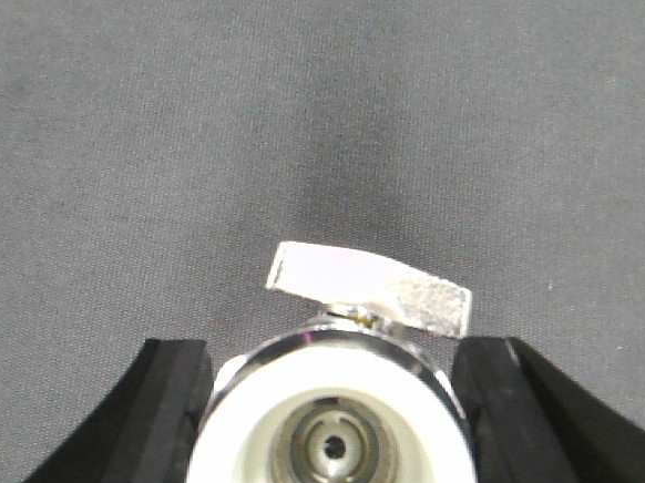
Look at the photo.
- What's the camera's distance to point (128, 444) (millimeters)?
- 84 mm
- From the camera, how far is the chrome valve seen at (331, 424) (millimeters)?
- 111 mm
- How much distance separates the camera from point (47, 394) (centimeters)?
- 29.9 cm
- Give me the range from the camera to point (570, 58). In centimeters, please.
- 34.0 cm
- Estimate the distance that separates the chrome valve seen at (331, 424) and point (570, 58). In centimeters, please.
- 31.4 cm
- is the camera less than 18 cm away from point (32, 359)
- no
